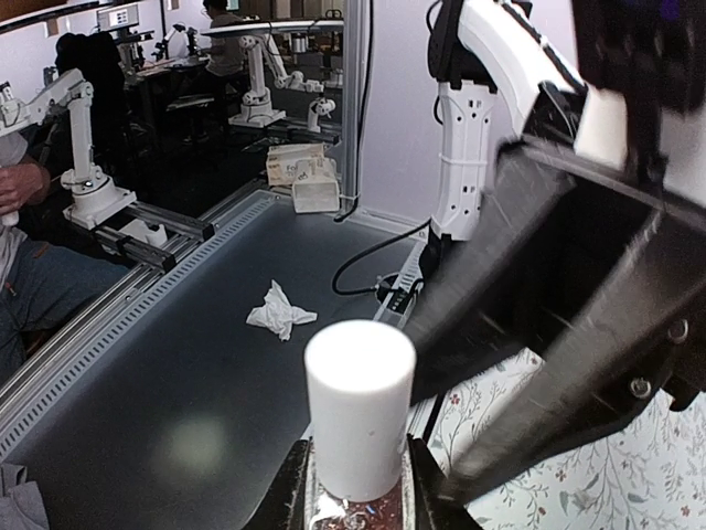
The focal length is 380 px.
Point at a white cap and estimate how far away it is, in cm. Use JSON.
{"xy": [361, 361], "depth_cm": 6.6}
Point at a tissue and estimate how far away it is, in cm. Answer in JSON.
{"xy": [278, 315], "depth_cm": 52.6}
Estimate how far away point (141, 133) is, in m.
2.853
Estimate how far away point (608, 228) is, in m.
0.084
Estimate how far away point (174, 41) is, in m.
2.920
